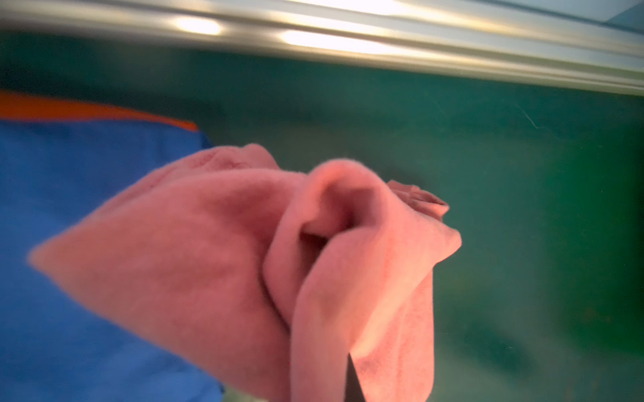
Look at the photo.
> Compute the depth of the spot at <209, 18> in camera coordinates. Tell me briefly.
156 millimetres from the camera.
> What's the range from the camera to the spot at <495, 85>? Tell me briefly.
About 269 millimetres from the camera.
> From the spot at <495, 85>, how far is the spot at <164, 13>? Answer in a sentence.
My estimate is 336 millimetres.
